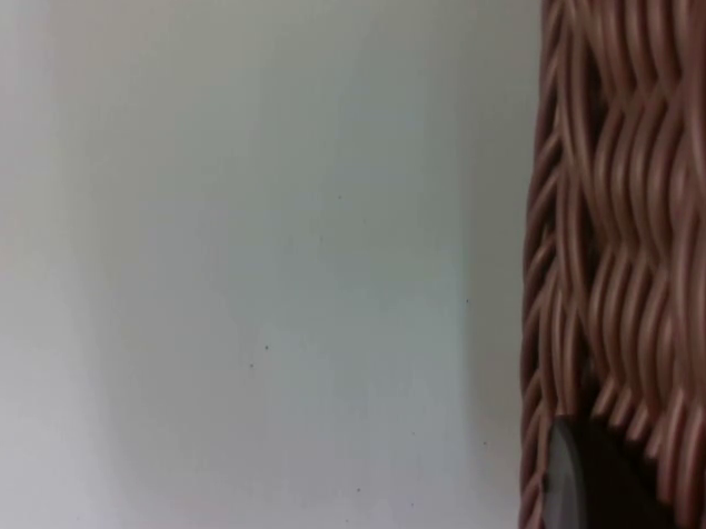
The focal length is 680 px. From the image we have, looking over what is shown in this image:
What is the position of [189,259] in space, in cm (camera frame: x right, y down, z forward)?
(-5.6, -0.2, 23.3)

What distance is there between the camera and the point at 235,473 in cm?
24.0

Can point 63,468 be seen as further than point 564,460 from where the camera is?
Yes

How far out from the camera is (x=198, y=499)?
23.6 cm

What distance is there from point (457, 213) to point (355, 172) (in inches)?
1.81

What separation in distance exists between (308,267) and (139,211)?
61 mm

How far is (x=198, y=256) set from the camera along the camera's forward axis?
234mm

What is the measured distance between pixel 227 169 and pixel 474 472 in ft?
0.51

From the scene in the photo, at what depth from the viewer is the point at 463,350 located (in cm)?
27.3

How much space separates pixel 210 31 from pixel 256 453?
14.7 centimetres

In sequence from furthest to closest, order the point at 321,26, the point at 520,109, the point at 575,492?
the point at 520,109 > the point at 321,26 > the point at 575,492

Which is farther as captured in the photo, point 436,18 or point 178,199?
point 436,18

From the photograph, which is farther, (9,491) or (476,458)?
(476,458)

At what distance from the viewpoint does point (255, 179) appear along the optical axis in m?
0.24

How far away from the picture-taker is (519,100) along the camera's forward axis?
0.916 feet

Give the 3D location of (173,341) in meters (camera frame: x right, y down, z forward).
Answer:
(-0.061, 0.026, 0.232)

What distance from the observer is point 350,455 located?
0.841 feet

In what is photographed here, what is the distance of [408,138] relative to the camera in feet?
0.86

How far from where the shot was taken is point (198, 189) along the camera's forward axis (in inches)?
9.18

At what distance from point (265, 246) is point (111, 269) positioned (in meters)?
0.05

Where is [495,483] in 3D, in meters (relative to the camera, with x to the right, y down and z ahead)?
(0.059, 0.090, 0.280)

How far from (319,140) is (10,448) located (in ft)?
0.47

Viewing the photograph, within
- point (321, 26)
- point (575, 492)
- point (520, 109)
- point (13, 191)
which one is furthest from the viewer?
point (520, 109)
